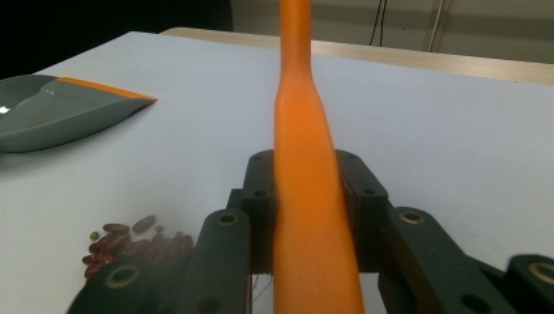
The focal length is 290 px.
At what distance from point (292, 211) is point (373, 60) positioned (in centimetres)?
36.3

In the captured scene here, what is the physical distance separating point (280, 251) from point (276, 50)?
1.187 ft

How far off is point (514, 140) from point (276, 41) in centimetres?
36.3

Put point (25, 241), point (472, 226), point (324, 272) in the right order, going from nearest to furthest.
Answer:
point (324, 272) → point (472, 226) → point (25, 241)

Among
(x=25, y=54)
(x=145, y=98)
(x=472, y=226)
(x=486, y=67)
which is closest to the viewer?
(x=472, y=226)

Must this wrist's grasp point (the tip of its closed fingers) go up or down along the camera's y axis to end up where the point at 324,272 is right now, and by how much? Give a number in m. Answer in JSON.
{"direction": "down", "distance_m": 0.021}

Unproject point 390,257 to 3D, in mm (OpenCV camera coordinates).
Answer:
(27, 24, 68)

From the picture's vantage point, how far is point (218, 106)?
294mm

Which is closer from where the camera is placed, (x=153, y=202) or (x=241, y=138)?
(x=153, y=202)

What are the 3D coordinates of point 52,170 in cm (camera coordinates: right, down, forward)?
(-19.1, 1.2, 24.1)

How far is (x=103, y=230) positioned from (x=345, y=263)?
0.179 metres

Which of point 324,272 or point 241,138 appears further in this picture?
point 241,138

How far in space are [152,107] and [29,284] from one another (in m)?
0.191

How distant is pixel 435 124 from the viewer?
23.8 centimetres

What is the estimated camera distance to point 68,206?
0.681 feet

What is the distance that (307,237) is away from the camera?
0.075 metres

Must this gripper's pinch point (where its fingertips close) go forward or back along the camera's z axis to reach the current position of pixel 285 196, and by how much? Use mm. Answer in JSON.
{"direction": "back", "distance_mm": 27}

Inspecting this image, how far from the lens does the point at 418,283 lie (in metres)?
0.052

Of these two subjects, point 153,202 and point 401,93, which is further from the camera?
point 401,93

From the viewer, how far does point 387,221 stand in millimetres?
70

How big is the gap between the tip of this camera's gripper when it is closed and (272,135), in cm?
13.8

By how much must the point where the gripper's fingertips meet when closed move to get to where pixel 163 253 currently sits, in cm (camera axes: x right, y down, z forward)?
(-7.5, 5.1, 5.5)

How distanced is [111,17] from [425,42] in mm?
1224

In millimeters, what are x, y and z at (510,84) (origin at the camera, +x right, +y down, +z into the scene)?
(227, -70, 274)

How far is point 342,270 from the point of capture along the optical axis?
6.8cm

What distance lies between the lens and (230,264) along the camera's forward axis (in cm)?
5.5

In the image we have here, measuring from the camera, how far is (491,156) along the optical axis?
0.673 ft
